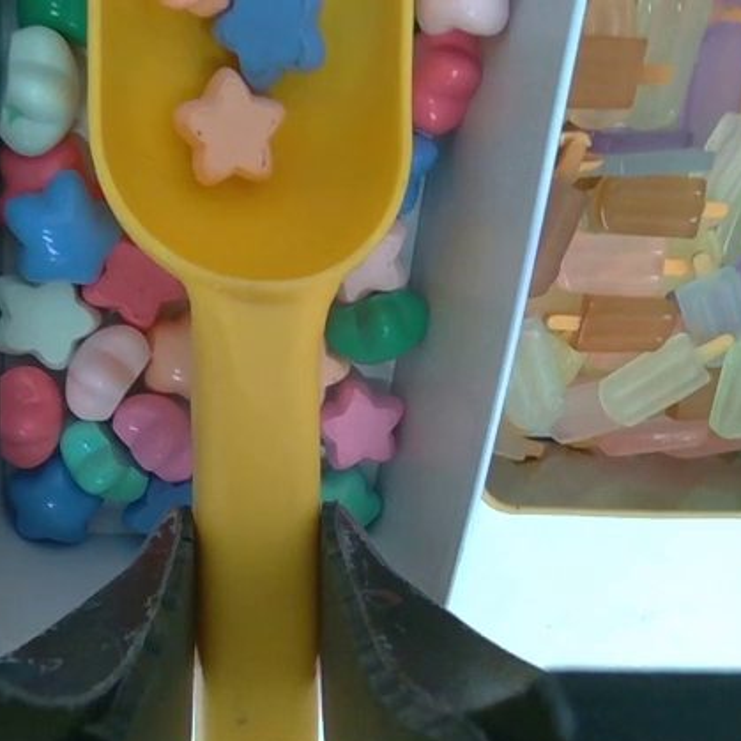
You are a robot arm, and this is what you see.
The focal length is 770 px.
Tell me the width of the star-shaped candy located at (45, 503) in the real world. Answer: approximately 2.3 cm
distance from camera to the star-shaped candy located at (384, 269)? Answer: approximately 17.0 cm
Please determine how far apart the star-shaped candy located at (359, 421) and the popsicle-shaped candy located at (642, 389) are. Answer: approximately 7.6 cm
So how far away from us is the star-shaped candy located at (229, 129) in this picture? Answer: approximately 11.0 cm
